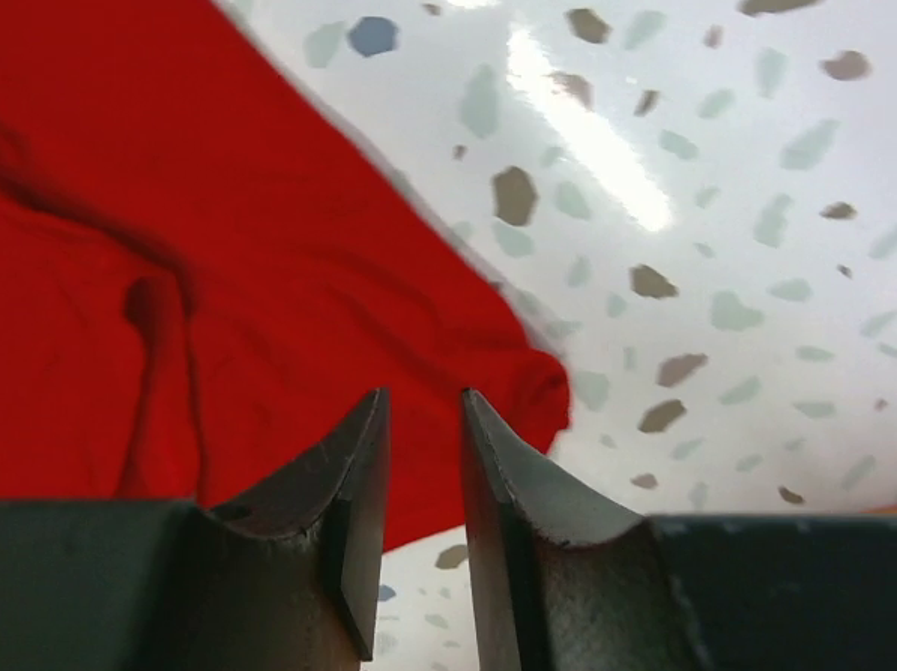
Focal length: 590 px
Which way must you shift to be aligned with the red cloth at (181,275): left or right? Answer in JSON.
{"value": "left"}
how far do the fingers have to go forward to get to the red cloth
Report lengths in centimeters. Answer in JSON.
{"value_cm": 7.7}
